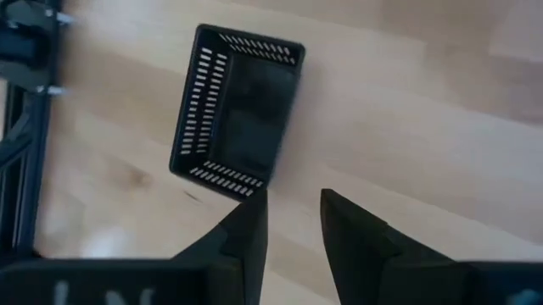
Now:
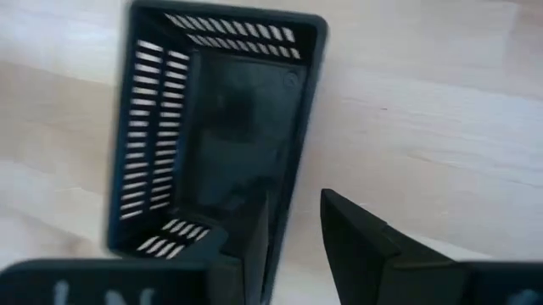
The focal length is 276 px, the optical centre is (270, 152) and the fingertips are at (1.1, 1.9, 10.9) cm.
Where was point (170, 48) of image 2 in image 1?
[218, 52]
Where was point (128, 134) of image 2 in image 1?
[190, 102]
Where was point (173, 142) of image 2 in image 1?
[212, 111]
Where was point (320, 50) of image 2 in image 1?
[300, 62]
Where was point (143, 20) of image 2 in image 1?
[206, 36]
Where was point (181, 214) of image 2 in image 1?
[213, 158]
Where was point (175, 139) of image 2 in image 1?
[214, 109]
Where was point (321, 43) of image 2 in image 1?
[301, 58]
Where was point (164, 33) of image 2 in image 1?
[216, 43]
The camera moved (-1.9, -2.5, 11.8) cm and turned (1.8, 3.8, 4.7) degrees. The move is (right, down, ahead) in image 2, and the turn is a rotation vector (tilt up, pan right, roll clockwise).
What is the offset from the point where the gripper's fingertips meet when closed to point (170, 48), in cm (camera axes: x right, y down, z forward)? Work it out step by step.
In image 1: (218, 52)
Lens distortion: small
Without the rotation = (218, 52) rotated by (-1.8, -3.8, -4.7) degrees = (192, 66)
Disparity in x = 192 - 170 = 22 px
Pixels from centre = 192 - 270 = -78 px
Depth = (focal length × move right - pixels from centre × move ahead) / disparity = (276 × (-1.9) - (-78) × 11.8) / 22 = (-524.4 - (-920.4)) / 22 = 396 / 22 = 18.0 cm
Right of the camera = (x - centre x) × depth / focal length = (170 - 270) × 18.0 / 276 = -6.5 cm
Down from the camera = (y - centre y) × depth / focal length = (48 - 152) × 18.0 / 276 = -6.8 cm
Offset = (right, down, depth) - fingertips = (-6.5, -6.8, 18.0) - (1.1, 1.9, 10.9) = (-7.6, -8.7, 7.1) cm
Between the fingers? no
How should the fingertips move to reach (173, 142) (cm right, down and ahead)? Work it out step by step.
In image 1: (212, 111)
Lens distortion: small, but the shift is too small to rely on once the turn is undone
Estimated depth ≈ 20.7 cm
Right of the camera = (x - centre x) × depth / focal length = (173 - 270) × 20.7 / 276 = -7.3 cm
Down from the camera = (y - centre y) × depth / focal length = (142 - 152) × 20.7 / 276 = -0.8 cm
Offset = (right, down, depth) - fingertips = (-7.3, -0.8, 20.7) - (1.1, 1.9, 10.9) = (-8.4, -2.7, 9.8) cm
Between the fingers? no
